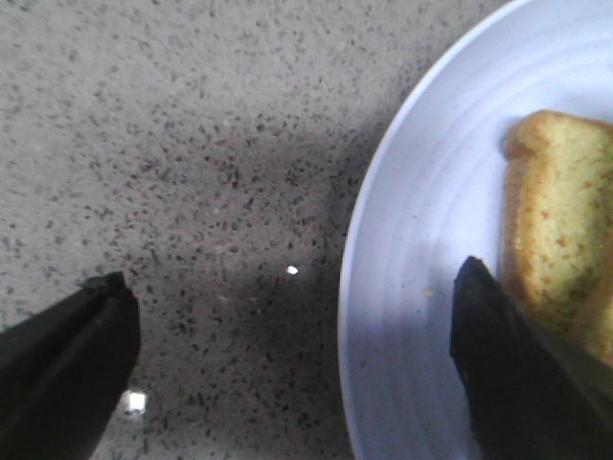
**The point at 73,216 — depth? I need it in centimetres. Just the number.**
15.6

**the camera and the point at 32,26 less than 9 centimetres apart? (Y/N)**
N

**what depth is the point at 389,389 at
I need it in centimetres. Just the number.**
13.4

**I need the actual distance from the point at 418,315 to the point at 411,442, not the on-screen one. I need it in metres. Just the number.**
0.035

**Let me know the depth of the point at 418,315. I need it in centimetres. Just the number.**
14.7

